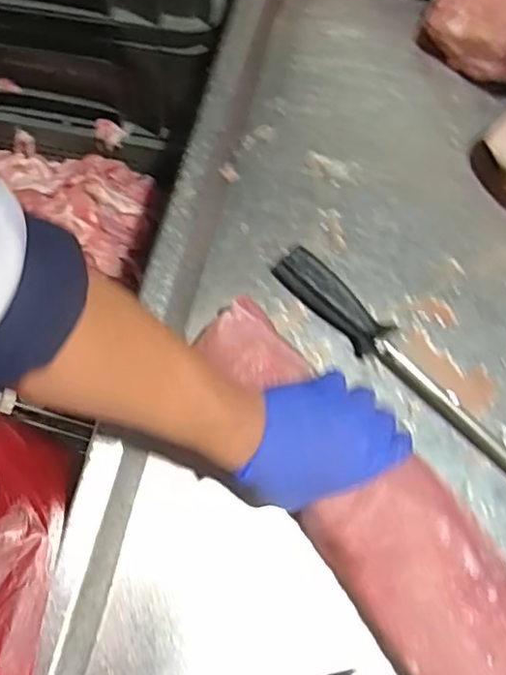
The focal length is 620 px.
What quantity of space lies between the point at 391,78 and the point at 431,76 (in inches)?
1.71

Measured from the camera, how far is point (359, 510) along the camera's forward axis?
50.3cm

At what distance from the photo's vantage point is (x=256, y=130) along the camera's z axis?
65.8 centimetres

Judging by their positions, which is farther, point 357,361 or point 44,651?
point 357,361

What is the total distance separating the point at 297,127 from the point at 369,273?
17.4 cm

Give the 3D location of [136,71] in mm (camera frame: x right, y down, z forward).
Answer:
(-171, -382, 866)

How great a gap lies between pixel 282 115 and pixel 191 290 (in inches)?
8.76

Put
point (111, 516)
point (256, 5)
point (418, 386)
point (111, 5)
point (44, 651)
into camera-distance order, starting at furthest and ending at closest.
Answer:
1. point (111, 5)
2. point (256, 5)
3. point (418, 386)
4. point (111, 516)
5. point (44, 651)

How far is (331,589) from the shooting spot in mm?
573

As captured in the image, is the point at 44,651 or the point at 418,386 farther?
the point at 418,386

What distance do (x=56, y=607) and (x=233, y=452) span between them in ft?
0.671

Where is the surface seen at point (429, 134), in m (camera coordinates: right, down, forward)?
(0.173, -0.213, 0.693)

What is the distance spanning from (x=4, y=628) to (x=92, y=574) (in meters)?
0.177

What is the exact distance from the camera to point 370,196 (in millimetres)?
661

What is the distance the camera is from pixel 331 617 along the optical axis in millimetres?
558

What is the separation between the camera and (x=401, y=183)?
67.1 cm

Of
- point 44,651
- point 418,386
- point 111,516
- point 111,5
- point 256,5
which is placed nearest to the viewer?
point 44,651

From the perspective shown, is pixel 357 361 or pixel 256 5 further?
pixel 256 5

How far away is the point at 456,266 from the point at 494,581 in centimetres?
28.6

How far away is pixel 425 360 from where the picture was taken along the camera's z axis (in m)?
0.620

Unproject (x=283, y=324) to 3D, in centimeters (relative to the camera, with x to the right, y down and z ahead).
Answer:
(2.3, -1.3, 60.9)

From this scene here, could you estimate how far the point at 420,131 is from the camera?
691 mm

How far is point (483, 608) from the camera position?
1.654ft
